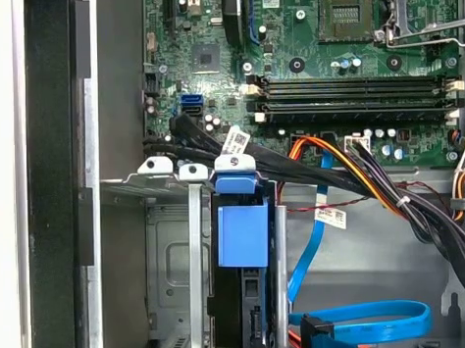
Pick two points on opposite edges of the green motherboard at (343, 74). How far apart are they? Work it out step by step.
Physical size ~ 24.3 cm
Edge pixels: (146, 74), (459, 74)
Size in the image = 459 - 146 = 313 px
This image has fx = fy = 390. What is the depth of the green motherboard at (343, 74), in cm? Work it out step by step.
Depth = focal length * physical size / size in the image = 390 * 24.3 / 313 = 30.3 cm
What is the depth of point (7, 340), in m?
0.34
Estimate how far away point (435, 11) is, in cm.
29.7
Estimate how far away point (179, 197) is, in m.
0.32
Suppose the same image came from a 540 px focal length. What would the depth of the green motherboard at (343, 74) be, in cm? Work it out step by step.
Depth = focal length * physical size / size in the image = 540 * 24.3 / 313 = 41.9 cm
